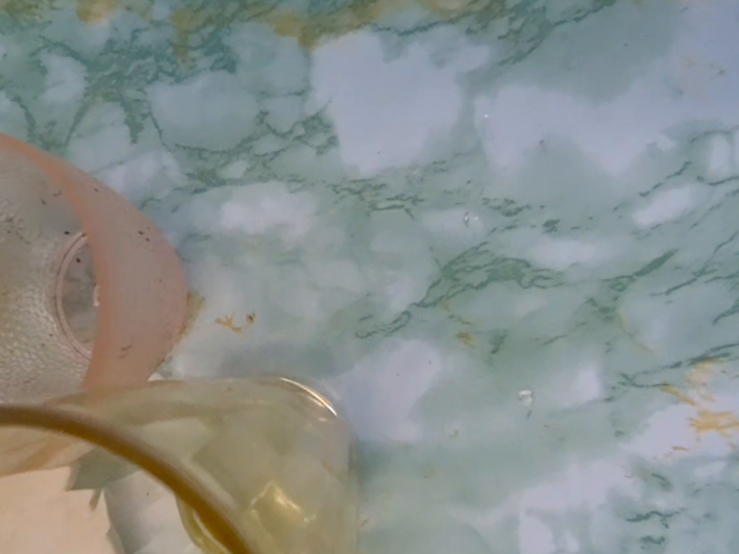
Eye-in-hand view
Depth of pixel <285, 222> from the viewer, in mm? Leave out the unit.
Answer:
226
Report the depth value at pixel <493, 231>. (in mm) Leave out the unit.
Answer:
222
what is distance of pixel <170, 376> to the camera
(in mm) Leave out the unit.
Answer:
225
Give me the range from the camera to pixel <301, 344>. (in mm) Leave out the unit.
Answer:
225
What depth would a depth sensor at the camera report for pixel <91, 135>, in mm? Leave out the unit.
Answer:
231
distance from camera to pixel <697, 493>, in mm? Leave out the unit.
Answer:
216
